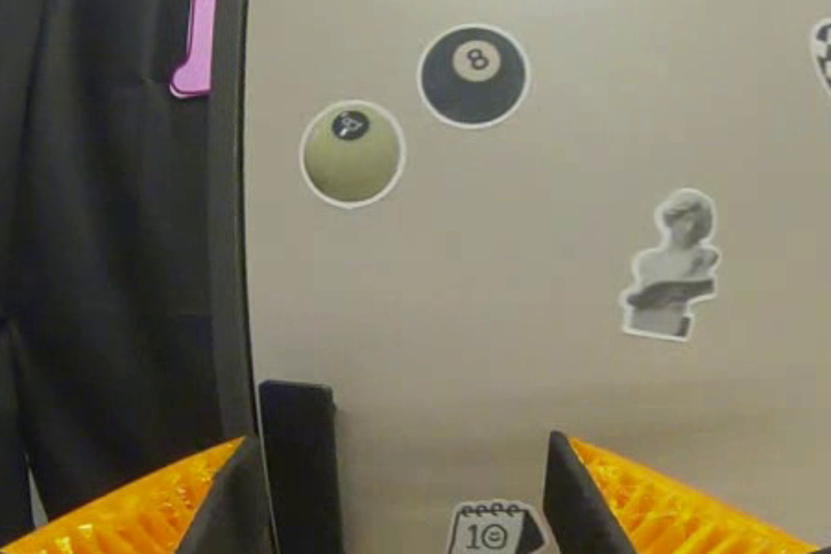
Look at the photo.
The black billiard-ball sticker seen at 471,69 is roughly 41 mm across.
